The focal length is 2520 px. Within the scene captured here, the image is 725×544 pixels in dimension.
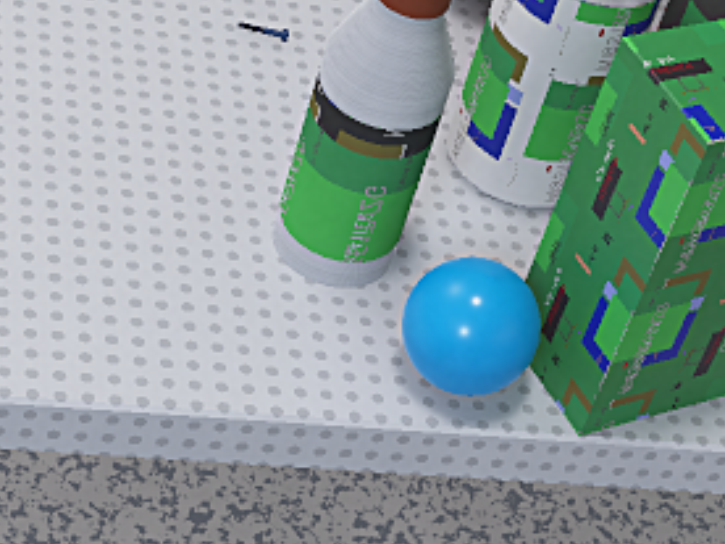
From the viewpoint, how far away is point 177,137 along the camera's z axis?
3.534 feet

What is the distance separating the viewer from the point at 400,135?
979mm

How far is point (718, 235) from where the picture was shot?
3.106 feet

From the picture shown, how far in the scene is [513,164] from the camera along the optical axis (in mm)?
1077

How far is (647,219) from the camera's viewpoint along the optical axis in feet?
3.079

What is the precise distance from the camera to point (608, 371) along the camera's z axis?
980 millimetres

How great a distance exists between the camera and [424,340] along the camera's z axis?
0.978 m

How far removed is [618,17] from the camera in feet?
3.351

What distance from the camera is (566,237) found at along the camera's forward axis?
987 mm
